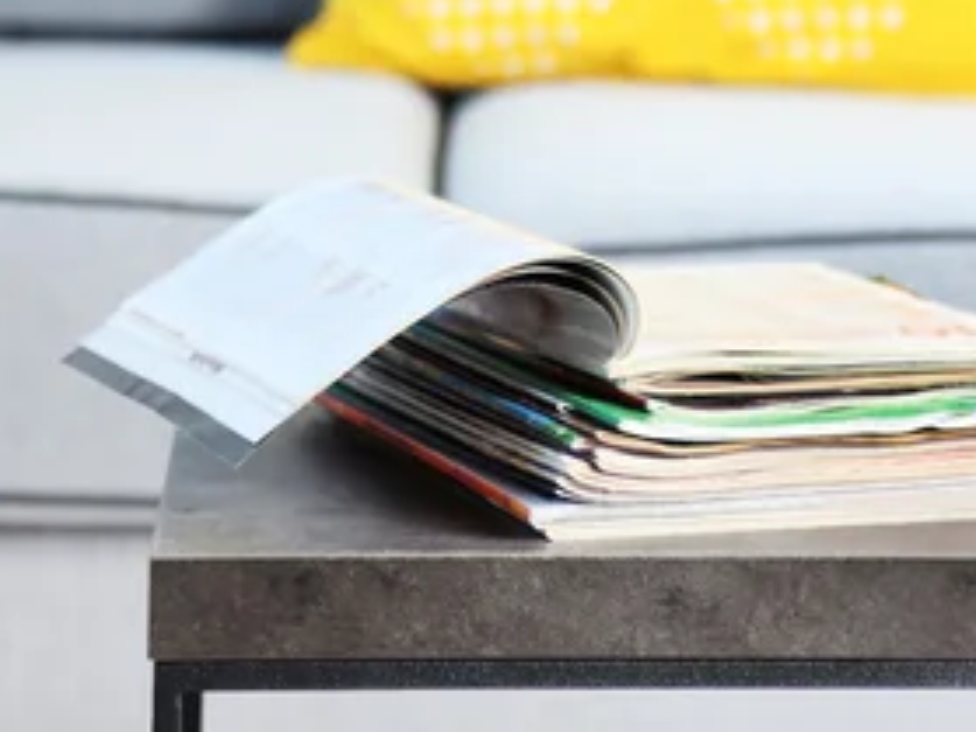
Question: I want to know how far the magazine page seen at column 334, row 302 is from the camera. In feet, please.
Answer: 6.1

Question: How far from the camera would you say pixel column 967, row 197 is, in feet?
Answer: 8.0

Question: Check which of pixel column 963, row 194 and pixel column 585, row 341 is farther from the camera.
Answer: pixel column 963, row 194

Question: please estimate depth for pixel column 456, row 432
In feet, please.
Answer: 6.1

